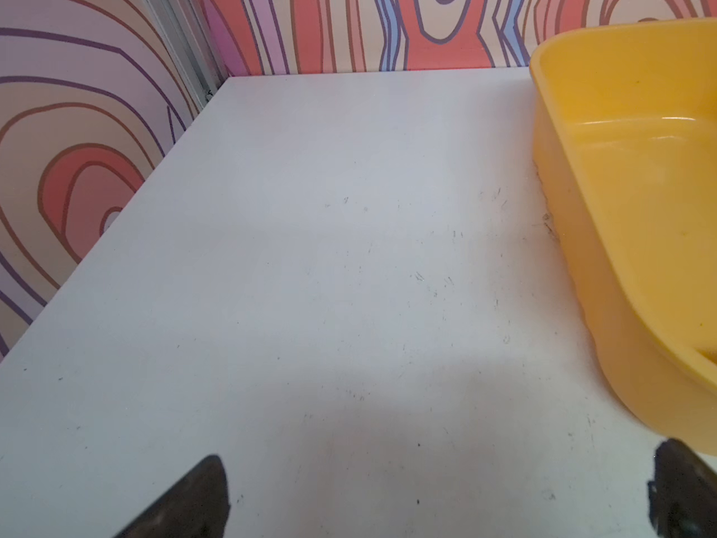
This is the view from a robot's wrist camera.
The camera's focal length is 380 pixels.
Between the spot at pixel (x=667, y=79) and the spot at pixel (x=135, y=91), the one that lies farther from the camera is the spot at pixel (x=135, y=91).
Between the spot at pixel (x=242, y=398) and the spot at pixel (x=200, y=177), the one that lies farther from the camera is the spot at pixel (x=200, y=177).
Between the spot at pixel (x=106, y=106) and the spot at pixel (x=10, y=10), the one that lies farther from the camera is the spot at pixel (x=106, y=106).
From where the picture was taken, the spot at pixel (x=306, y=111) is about 36 cm away.
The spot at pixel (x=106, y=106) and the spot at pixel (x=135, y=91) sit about 4 cm from each other.
